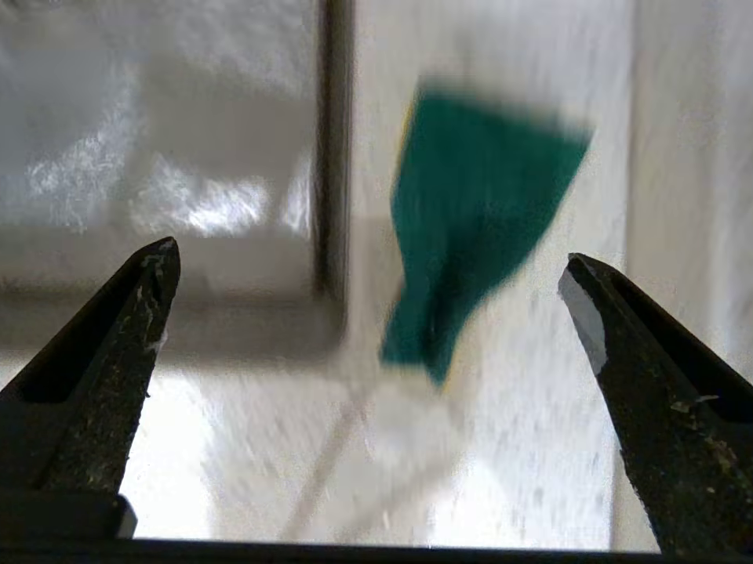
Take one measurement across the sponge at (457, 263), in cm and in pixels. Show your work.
Actual span ≈ 10.5 cm
Edges: (424, 369), (506, 107)
Span in pixels = √((506 − 424)² + (369 − 107)²) = 275 px
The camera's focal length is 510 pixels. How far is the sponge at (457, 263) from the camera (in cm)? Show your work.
Distance = focal length × actual span / span in pixels = 510 × 10.5 / 275 = 19.5 cm
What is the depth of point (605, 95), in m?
0.192
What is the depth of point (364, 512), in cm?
19.0
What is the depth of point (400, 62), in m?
0.195
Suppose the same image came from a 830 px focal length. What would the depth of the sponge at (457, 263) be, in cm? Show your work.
Distance = focal length × actual span / span in pixels = 830 × 10.5 / 275 = 31.7 cm
